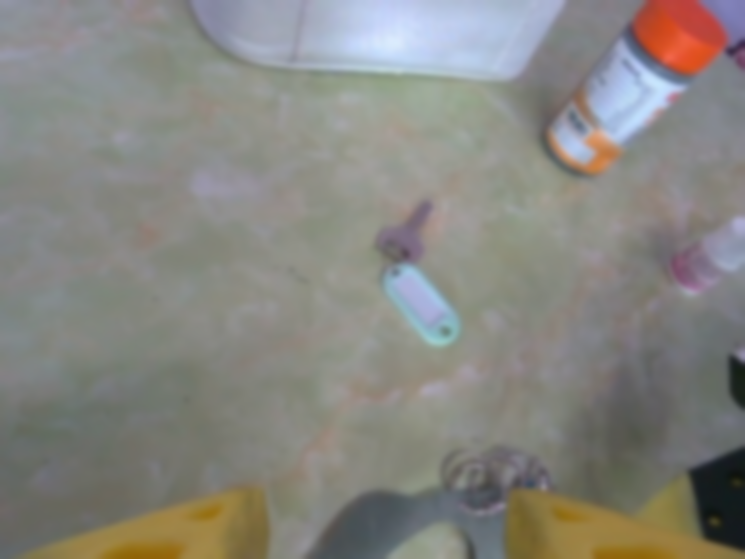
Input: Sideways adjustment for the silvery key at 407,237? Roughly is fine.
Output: right: 1 centimetre
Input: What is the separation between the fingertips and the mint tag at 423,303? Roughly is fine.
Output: 18 centimetres
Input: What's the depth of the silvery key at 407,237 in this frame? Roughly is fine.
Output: 29 centimetres
